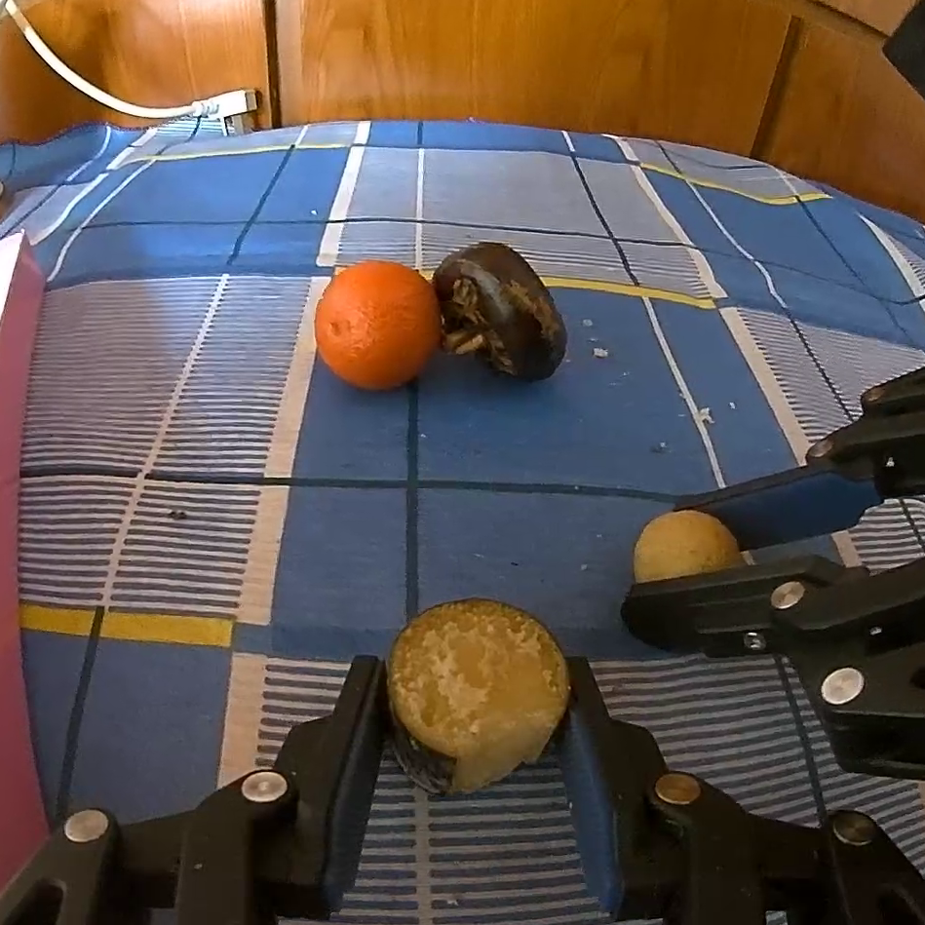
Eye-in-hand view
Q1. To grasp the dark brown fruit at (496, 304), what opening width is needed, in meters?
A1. 0.033

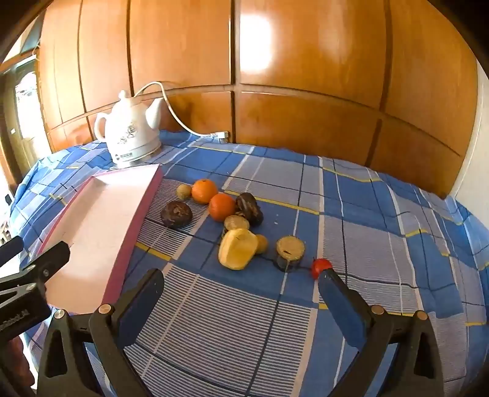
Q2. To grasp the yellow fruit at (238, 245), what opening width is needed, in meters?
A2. 0.039

